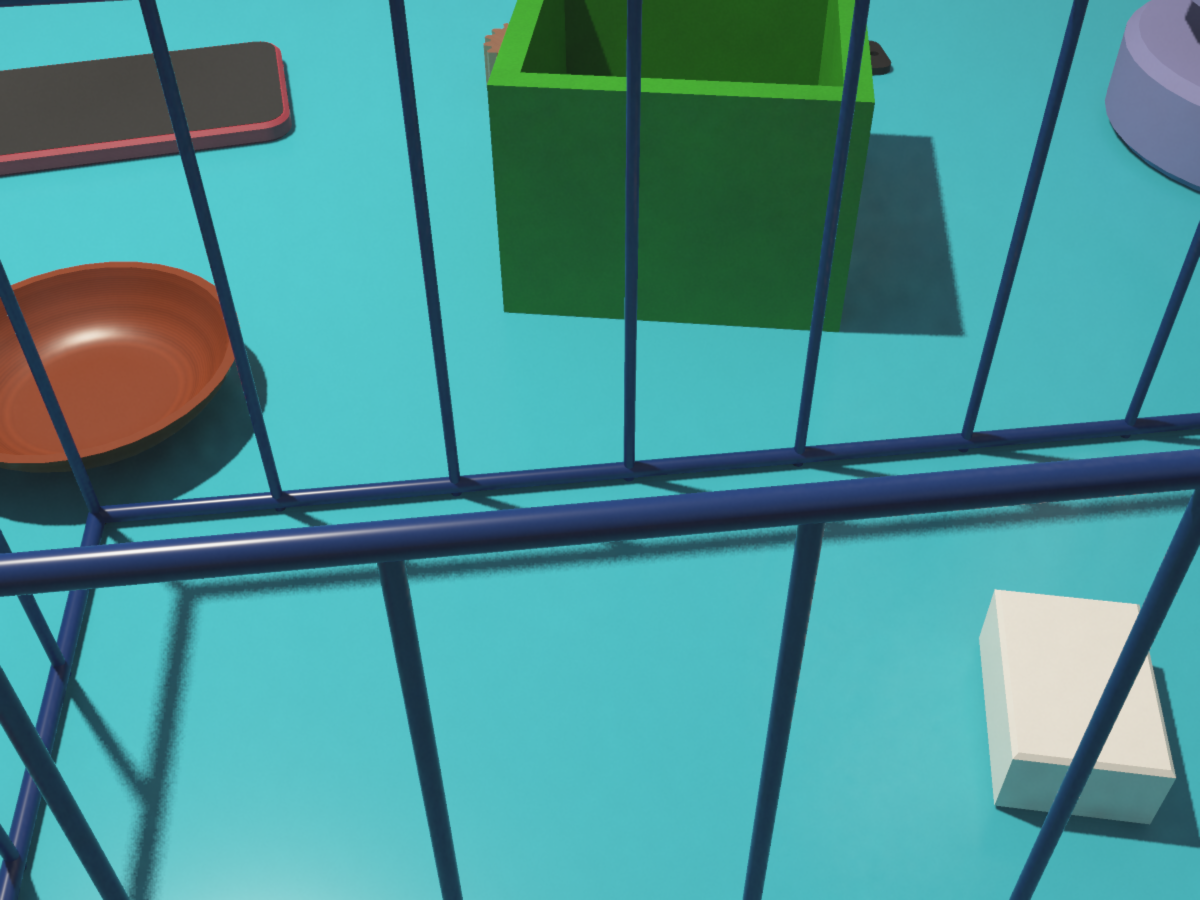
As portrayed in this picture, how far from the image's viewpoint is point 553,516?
135mm

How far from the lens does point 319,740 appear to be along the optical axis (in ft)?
0.933

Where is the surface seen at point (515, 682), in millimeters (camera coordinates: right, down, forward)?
(-20, 55, 295)

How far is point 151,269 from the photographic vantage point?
38.2cm

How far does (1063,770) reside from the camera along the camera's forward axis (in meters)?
0.258

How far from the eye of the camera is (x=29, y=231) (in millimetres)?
433

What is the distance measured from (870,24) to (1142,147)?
0.141 meters

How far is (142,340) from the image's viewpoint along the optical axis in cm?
38.2

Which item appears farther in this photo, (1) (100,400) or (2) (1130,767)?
(1) (100,400)

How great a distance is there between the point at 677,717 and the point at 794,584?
0.485ft

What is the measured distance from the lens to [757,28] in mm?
430

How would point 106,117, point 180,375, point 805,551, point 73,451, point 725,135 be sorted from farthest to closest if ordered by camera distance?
point 106,117, point 180,375, point 725,135, point 73,451, point 805,551

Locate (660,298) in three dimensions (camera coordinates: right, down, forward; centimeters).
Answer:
(1.9, -4.7, 38.8)

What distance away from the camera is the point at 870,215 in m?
0.437

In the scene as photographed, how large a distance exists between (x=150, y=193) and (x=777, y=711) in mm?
362

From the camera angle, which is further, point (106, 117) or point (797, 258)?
point (106, 117)

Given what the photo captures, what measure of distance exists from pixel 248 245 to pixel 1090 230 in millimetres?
286

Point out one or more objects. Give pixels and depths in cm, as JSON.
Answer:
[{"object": "bin", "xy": [698, 159], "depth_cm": 35.4}, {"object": "bowl", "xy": [109, 361], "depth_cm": 37.6}]
